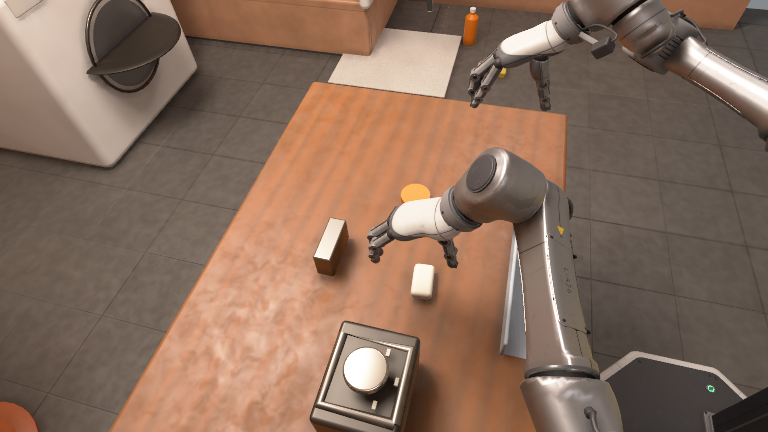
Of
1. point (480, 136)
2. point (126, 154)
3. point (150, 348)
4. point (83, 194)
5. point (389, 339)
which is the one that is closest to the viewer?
point (389, 339)

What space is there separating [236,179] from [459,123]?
1353mm

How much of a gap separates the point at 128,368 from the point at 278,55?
195.6 cm

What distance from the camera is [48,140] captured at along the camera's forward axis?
2.156m

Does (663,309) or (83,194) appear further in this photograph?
(83,194)

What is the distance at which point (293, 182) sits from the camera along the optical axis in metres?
1.051

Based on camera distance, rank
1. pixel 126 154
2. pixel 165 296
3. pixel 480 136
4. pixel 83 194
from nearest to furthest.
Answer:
1. pixel 480 136
2. pixel 165 296
3. pixel 83 194
4. pixel 126 154

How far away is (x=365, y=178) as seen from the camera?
105.0cm

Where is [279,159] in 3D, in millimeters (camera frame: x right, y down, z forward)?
(-253, -137, 1099)

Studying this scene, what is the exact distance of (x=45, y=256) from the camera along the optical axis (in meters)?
1.931

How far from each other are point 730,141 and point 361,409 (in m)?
2.397

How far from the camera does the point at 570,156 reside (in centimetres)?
217.6

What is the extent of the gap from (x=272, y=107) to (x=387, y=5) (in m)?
1.056

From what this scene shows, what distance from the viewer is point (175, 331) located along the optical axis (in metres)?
0.833

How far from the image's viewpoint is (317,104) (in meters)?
1.223

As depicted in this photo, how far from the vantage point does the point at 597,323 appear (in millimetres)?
1652

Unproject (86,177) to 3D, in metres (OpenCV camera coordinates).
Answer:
(-1.451, -0.188, 2.213)

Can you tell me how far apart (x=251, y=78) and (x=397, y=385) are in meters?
2.408

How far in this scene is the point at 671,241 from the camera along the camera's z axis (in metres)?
1.858

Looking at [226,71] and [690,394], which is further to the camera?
[226,71]

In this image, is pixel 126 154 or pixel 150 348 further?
pixel 126 154

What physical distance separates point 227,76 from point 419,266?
226.5 cm

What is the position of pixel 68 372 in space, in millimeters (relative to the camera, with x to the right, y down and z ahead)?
(-1123, 557, 1615)
